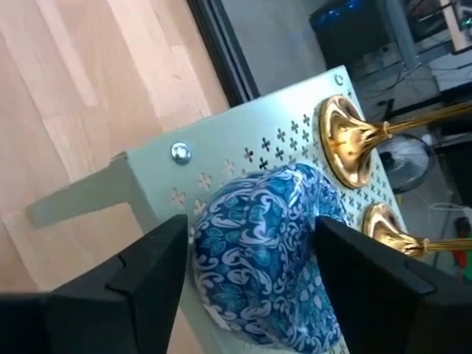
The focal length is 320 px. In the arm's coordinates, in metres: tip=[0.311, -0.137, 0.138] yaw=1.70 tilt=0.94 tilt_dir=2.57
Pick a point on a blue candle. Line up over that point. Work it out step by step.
Blue candle: at (265, 247)
Going straight down, the gripper lands at: (255, 229)
Offset right in the picture ≈ -0.010 m (measured parallel to the ground, though from here the point appears right of the landing spot)
Offset up in the picture ≈ -0.008 m
Picture right, in the arm's axes = (cos(yaw), sin(yaw)) = (cos(1.70), sin(1.70)) = (-0.129, 0.992)
Picture up, in the arm's axes = (-sin(yaw), cos(yaw)) = (-0.992, -0.129)
Move = offset right * picture right + offset up * picture up = -0.010 * (-0.129, 0.992) + (-0.008) * (-0.992, -0.129) = (0.009, -0.009) m
Goal = tip + move = (0.311, -0.137) + (0.009, -0.009) = (0.320, -0.146) m
Distance to move = sqrt(0.009^2 + (-0.009)^2) = 0.013 m
Already lined up (within 0.02 m)? 0.013 < 0.02, so yes
